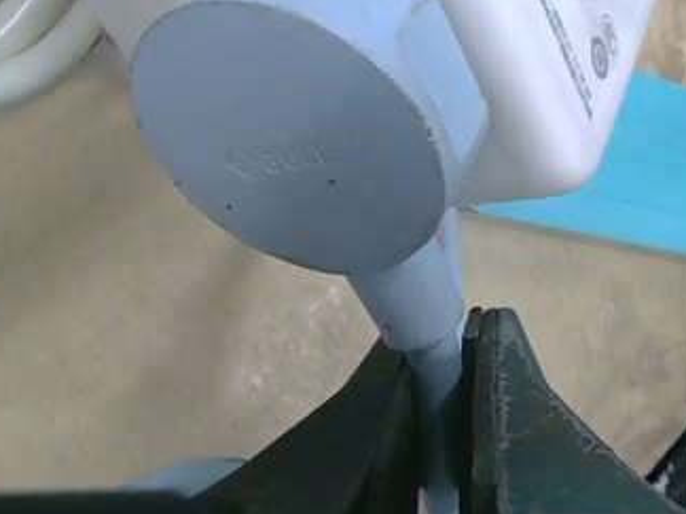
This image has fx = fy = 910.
**Question:** If you measured straight from the surface at (377, 398) to the surface at (225, 125) with a ruler, what would you get (millimeters)? A rough figure will do. Use a full sentence.
**Answer:** The segment joining the surface at (377, 398) and the surface at (225, 125) has a length of 38 mm.

**Question:** I want to know how far the surface at (589, 421) is from the camera. Use millimeters. A rough figure will do. Use a full sentence.
**Answer:** The surface at (589, 421) appears at a camera distance of 285 mm.

**Question:** Which is farther out, the surface at (665, 106) or the surface at (225, 125)? Use a full sentence.
**Answer:** Between the surface at (665, 106) and the surface at (225, 125), the one lying at greater depth is the surface at (665, 106).

